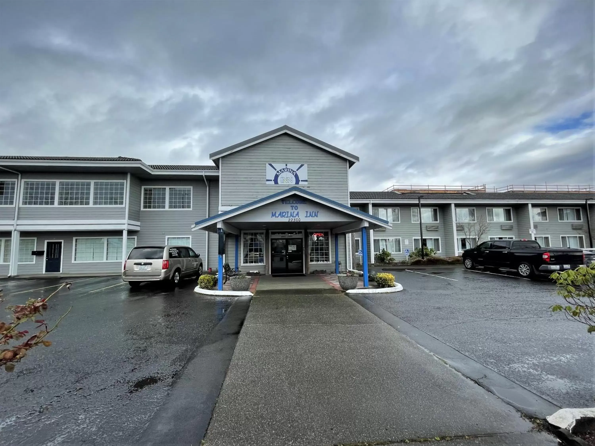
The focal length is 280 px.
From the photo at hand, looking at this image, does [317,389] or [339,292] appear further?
[339,292]

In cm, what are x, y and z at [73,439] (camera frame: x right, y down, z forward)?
(-206, 200, 255)

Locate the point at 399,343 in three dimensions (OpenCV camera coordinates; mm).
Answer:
(1766, 2096, 4812)

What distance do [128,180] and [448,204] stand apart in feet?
81.1

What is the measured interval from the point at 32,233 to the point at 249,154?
46.8 feet

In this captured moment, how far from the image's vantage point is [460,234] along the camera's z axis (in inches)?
976

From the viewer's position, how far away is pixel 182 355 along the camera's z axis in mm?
4477

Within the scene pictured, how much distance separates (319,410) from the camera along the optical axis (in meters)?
2.90

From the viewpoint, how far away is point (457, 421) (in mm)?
2746

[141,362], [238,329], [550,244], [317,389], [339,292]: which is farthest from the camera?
[550,244]

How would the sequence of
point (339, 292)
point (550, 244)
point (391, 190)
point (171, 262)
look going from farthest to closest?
point (391, 190) → point (550, 244) → point (171, 262) → point (339, 292)

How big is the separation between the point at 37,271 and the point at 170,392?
63.3 ft

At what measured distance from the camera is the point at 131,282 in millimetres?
11594

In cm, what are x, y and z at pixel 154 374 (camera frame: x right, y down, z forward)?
(-196, 209, 381)

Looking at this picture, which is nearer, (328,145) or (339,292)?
(339,292)

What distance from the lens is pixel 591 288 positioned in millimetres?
2836

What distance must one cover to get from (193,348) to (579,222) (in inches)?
1397

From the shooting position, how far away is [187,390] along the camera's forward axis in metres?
3.38

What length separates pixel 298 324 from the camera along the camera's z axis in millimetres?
5930

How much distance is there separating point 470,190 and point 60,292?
44.5m

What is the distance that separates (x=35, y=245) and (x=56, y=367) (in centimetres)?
1766

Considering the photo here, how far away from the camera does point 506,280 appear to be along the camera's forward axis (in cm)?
1223

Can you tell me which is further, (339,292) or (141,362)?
(339,292)
